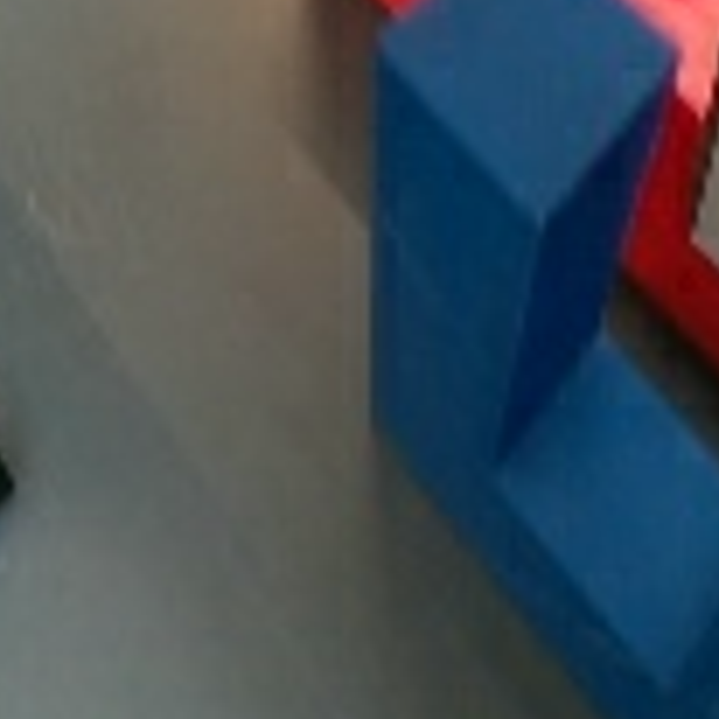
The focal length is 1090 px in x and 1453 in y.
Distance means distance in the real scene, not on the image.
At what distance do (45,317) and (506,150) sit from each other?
137mm

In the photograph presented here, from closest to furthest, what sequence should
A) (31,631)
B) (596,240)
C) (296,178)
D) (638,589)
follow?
(596,240) < (638,589) < (31,631) < (296,178)

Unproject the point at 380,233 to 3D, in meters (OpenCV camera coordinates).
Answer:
(0.004, -0.015, 0.176)

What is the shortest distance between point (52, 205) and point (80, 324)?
0.024 metres

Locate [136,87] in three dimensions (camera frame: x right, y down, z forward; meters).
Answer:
(-0.053, -0.049, 0.262)

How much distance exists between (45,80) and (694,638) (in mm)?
176

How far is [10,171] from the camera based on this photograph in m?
0.255

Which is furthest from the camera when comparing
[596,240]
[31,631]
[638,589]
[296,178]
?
[296,178]

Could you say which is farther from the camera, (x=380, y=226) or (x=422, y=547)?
(x=422, y=547)

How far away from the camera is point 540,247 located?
13.9 cm

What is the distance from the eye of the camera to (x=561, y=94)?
140 mm

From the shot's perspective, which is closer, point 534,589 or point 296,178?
point 534,589

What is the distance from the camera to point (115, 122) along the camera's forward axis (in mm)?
258

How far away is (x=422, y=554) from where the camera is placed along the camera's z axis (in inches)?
8.84

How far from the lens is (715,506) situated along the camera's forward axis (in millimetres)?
190

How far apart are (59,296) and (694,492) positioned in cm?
13.8

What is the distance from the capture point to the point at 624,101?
0.140 metres

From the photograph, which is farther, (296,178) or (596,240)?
(296,178)

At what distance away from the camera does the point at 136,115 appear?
10.19 inches

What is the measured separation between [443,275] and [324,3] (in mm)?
121

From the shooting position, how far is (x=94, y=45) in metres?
0.265

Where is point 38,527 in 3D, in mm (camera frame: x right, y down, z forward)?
(-64, 25, 228)

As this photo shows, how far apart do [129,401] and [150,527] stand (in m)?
0.022
